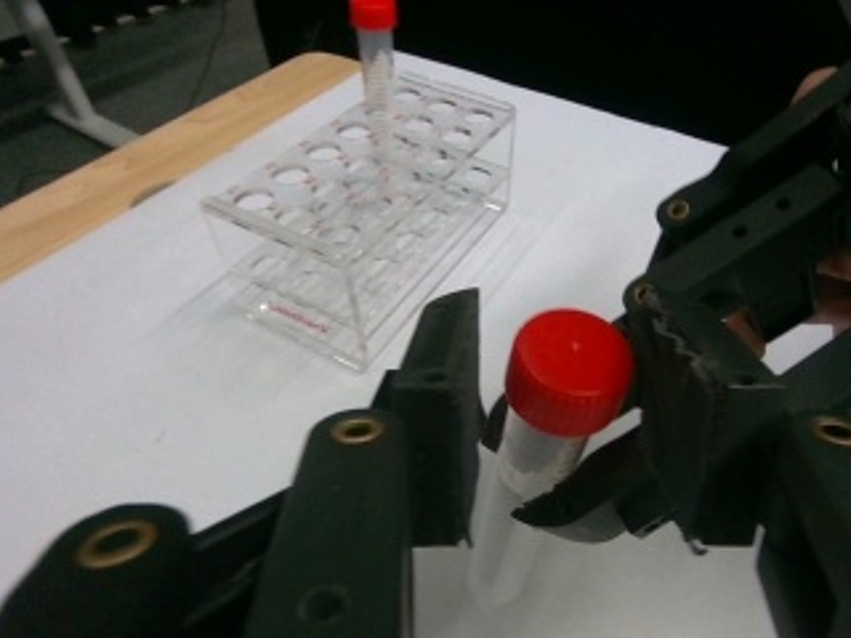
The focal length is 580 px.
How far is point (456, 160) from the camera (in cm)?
29.2
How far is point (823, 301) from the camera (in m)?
0.153
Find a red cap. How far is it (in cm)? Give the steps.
Pixel: (573, 354)
Edge pixels: (511, 354), (627, 393)
Size in pixels = √((627 − 511)² + (393 − 354)²) = 122 px
True size ≈ 2.0 cm
Depth = focal length × true size ÷ size in pixels = 580 × 2.0 ÷ 122 = 9.5 cm
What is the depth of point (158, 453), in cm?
24.9
